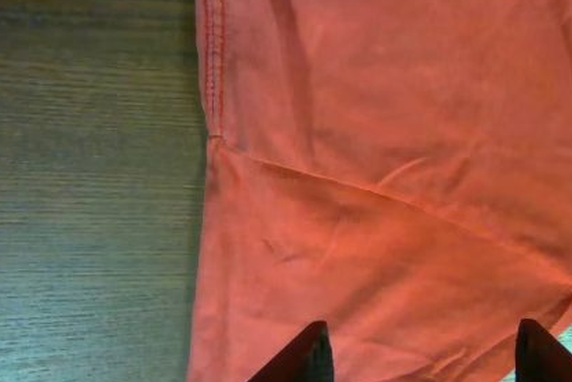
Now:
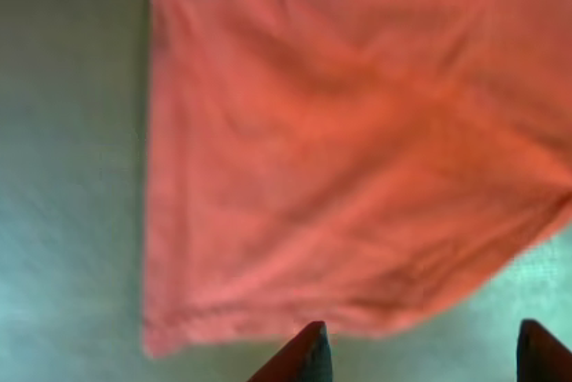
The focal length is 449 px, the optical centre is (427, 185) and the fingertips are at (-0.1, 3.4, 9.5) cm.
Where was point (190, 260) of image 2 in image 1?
[228, 369]
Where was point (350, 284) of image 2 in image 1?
out of view
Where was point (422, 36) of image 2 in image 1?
[429, 168]
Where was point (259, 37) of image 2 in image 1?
[292, 178]
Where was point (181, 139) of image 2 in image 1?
[225, 264]
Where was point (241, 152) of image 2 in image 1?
[276, 272]
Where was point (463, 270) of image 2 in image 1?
[477, 372]
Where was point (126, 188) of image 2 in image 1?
[179, 315]
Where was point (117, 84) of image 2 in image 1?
[176, 224]
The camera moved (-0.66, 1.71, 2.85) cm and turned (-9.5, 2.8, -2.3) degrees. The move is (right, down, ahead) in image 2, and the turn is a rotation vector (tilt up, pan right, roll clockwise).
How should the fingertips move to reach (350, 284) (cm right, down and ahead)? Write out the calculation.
Same point in image 1: out of view, so can't triangulate
Estimated depth ≈ 22.0 cm
Right of the camera = (x - centre x) * depth / focal length = (350 - 427) * 22.0 / 449 = -3.8 cm
Down from the camera = (y - centre y) * depth / focal length = (284 - 185) * 22.0 / 449 = 4.9 cm
Offset = (right, down, depth) - fingertips = (-3.8, 4.9, 22.0) - (-0.1, 3.4, 9.5) = (-3.7, 1.5, 12.5) cm
Between the fingers? no
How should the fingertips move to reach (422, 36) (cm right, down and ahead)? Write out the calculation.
Same point in image 1: (429, 168)
Lens distortion: small
Corrected for the turn = (429, 168) rotated by (9.5, -2.8, 2.3) degrees = (409, 92)
Shift in y = 92 - 36 = 56 px
Pixels from centre = 92 - 185 = -93 px
Depth = (focal length * move down - pixels from centre * move ahead) / shift = (449 * 1.71 - (-93) * 2.85) / 56 = (767.79 - (-265.05)) / 56 = 1032.84 / 56 = 18.4 cm
Right of the camera = (x - centre x) * depth / focal length = (422 - 427) * 18.4 / 449 = -0.2 cm
Down from the camera = (y - centre y) * depth / focal length = (36 - 185) * 18.4 / 449 = -6.1 cm
Offset = (right, down, depth) - fingertips = (-0.2, -6.1, 18.4) - (-0.1, 3.4, 9.5) = (-0.1, -9.5, 8.9) cm
Between the fingers? no
